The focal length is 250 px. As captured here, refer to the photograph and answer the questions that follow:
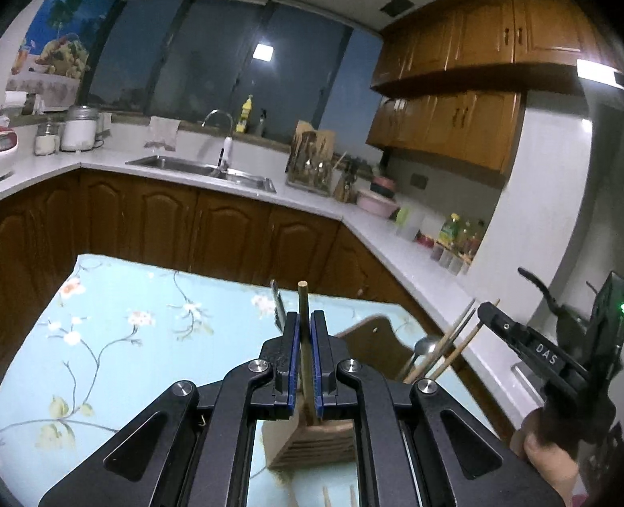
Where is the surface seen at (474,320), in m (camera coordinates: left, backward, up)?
(-0.473, -0.585, -0.192)

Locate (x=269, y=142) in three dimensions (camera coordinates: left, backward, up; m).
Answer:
(0.271, -1.488, 0.727)

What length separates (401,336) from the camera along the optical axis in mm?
509

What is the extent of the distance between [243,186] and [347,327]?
94.4cm

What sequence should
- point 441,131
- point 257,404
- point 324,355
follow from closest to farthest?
1. point 257,404
2. point 324,355
3. point 441,131

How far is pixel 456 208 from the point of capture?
3.893ft

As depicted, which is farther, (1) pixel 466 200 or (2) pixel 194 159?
(2) pixel 194 159

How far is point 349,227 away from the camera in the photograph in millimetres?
1152

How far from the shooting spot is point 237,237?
1.169m

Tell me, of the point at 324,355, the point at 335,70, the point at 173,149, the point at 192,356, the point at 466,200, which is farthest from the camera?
the point at 335,70

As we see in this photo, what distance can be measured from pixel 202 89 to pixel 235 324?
1.735m

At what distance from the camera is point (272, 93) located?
1.496 meters

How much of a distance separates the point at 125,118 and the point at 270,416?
1.932 meters

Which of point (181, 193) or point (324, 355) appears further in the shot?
point (181, 193)

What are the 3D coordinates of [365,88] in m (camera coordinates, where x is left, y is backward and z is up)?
(-0.432, -1.599, 1.290)

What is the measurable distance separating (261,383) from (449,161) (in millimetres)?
1255

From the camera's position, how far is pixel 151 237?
3.451ft

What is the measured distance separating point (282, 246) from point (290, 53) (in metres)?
1.459

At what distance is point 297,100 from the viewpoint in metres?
1.562

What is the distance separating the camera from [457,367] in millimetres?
464

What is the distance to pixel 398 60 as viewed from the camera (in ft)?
3.846

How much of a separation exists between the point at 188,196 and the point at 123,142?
2.979 ft

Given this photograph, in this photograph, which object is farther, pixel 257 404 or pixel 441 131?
pixel 441 131
